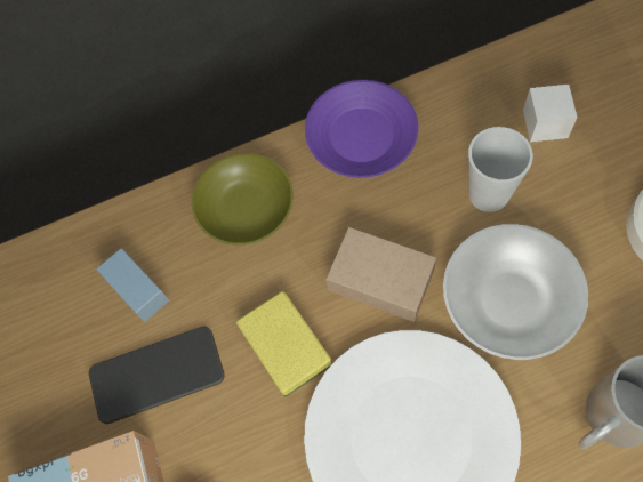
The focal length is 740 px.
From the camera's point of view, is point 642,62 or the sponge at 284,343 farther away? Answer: Of the sponge at 284,343 and point 642,62, the one with the larger depth is point 642,62.
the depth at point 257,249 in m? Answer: The camera is separated from point 257,249 by 0.887 metres.
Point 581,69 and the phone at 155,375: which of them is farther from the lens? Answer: Given point 581,69 and the phone at 155,375, the farther one from the lens is point 581,69.
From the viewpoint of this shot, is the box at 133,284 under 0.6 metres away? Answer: No
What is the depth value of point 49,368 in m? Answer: The range from the camera to point 49,368 is 0.849 metres.
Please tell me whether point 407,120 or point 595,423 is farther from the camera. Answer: Depth comparison of point 407,120 and point 595,423: the farther is point 407,120.
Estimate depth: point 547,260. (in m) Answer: Point 547,260 lies at roughly 0.835 metres from the camera.
